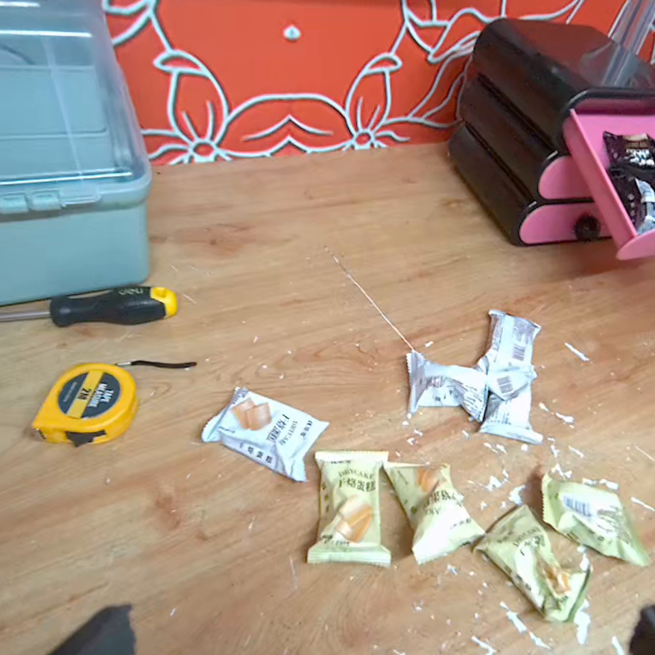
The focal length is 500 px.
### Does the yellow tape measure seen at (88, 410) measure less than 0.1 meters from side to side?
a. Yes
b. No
a. Yes

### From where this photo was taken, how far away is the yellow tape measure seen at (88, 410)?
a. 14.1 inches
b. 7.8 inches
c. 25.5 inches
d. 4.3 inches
a. 14.1 inches

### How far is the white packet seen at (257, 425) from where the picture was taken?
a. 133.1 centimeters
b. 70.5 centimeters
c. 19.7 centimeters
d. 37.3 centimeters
d. 37.3 centimeters

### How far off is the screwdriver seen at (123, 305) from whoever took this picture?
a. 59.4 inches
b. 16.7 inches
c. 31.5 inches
b. 16.7 inches

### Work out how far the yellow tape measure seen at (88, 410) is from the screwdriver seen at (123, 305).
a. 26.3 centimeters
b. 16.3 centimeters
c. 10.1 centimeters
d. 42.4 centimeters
c. 10.1 centimeters

